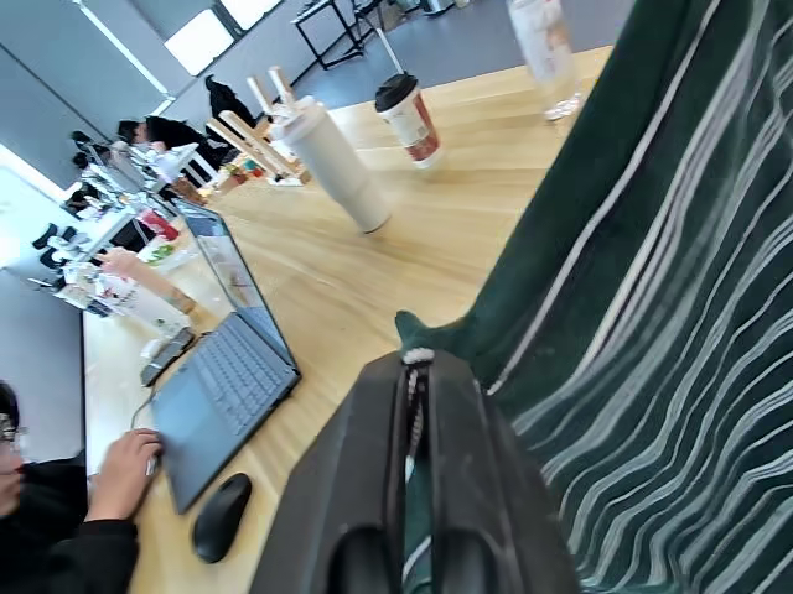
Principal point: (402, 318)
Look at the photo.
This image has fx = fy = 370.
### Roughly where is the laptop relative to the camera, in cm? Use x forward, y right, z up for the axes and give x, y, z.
(64.0, -31.3, -8.5)

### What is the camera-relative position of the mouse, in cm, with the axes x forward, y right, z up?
(43.6, -21.6, -22.6)

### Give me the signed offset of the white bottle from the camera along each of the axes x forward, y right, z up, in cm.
(57.3, -10.6, 24.4)

